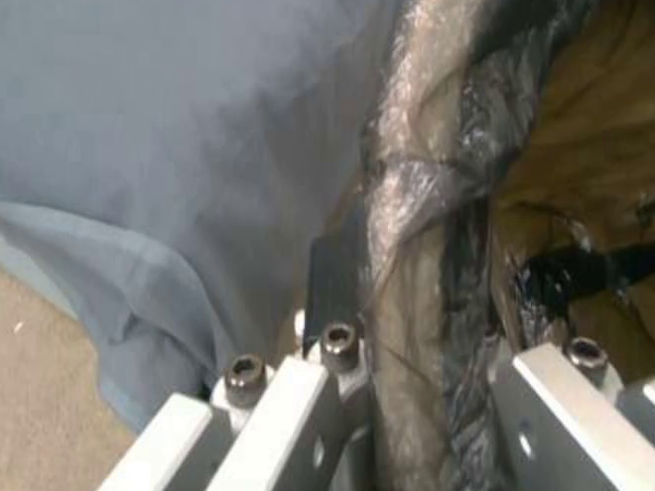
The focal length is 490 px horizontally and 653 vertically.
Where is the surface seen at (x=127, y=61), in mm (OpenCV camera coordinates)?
(-142, -98, 340)

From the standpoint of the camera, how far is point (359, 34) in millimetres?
426

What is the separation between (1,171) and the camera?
0.950ft

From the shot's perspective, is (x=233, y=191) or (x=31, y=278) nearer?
(x=233, y=191)

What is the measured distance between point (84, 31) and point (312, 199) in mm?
201

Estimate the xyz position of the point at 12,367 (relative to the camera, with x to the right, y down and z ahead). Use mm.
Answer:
(-359, 104, 563)

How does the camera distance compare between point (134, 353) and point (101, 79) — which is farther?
point (101, 79)

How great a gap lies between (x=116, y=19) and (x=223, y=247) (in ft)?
0.580

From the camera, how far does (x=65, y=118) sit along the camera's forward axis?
0.311 meters

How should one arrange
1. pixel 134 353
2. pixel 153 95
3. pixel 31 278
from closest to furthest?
pixel 134 353
pixel 153 95
pixel 31 278

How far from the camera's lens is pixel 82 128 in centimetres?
30.4

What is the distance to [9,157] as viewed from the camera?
0.967ft

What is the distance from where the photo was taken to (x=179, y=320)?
0.273 meters

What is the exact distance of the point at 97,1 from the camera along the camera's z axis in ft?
1.257

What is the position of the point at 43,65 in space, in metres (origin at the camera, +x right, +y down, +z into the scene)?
(-0.202, -0.096, 0.341)

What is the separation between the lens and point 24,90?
1.071ft

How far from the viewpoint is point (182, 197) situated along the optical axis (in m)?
0.285

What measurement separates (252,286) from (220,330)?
0.135ft

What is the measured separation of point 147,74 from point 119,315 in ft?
0.448

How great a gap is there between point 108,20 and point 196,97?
112 mm

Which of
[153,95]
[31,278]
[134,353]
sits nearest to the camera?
[134,353]

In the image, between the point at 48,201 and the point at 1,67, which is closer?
the point at 48,201

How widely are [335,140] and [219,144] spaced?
5.88 inches
